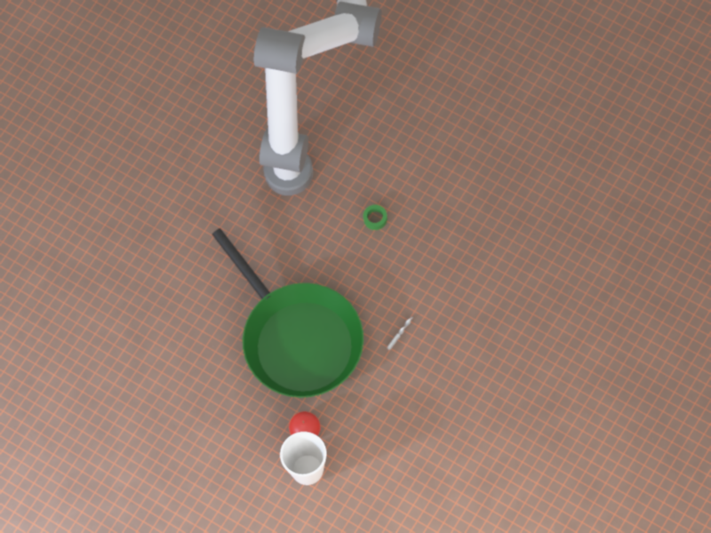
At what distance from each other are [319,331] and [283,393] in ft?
0.531

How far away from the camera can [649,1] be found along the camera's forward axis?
542.2 centimetres

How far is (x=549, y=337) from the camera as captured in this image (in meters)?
5.172

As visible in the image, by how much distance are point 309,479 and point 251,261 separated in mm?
495

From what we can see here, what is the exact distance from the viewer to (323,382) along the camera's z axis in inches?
203.25

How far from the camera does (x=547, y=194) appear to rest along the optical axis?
17.328ft

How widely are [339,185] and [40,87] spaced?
2.186ft

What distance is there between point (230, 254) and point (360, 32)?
519mm

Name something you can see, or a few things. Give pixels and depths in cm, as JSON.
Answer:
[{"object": "pan", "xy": [298, 334], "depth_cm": 520.2}]

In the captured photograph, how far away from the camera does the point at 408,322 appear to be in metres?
5.194

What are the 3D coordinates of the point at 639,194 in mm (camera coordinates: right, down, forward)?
(571, -146, 5269)

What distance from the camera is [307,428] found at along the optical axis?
199.92 inches

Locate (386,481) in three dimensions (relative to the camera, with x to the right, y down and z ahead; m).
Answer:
(0.060, 0.417, 5.087)

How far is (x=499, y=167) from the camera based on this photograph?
17.417 ft

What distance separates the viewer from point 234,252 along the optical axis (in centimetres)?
520.7
